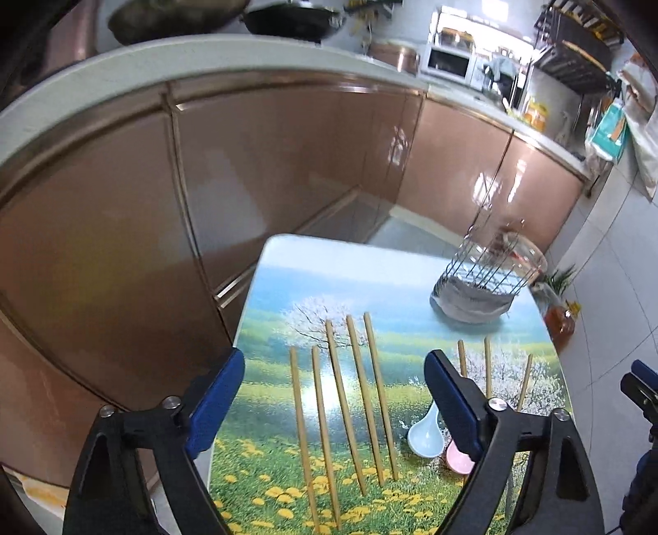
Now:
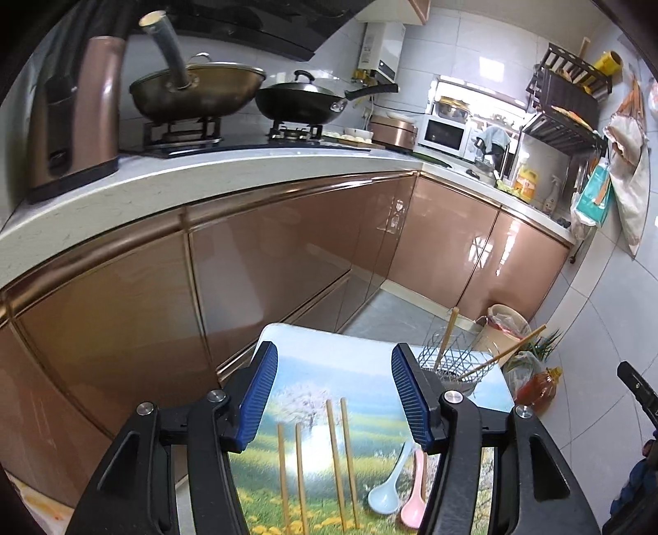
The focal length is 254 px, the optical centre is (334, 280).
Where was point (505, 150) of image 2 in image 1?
[513, 81]
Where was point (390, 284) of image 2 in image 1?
[399, 210]
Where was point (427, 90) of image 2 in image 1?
[429, 21]
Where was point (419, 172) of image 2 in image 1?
[425, 94]
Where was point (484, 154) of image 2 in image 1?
[492, 83]
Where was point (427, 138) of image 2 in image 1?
[430, 66]
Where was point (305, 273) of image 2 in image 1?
[311, 181]
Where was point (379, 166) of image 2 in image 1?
[383, 74]
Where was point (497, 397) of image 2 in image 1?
[531, 321]
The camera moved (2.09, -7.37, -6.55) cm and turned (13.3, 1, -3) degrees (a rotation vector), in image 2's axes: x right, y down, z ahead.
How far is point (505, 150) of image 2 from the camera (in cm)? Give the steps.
Same point in image 1: (513, 81)
Lens distortion: too large to triangulate
Depth by eye ≈ 109.0 cm
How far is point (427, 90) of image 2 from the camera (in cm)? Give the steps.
Same point in image 1: (429, 21)
Lens distortion: too large to triangulate
Depth by eye ≈ 131.2 cm
